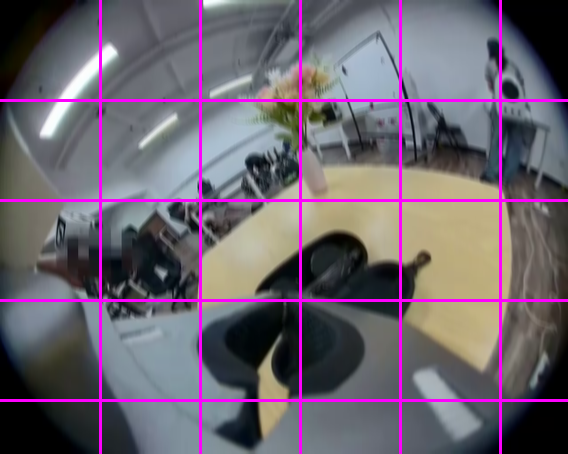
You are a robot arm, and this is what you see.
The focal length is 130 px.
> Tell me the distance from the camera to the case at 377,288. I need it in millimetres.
127 millimetres
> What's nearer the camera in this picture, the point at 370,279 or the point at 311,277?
The point at 370,279
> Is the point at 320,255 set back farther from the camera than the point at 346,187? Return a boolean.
False
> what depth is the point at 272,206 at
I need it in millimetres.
489 millimetres
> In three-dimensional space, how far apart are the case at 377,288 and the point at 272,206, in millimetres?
419 millimetres
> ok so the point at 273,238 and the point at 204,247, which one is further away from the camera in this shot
The point at 204,247
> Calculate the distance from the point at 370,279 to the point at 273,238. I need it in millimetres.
243 millimetres
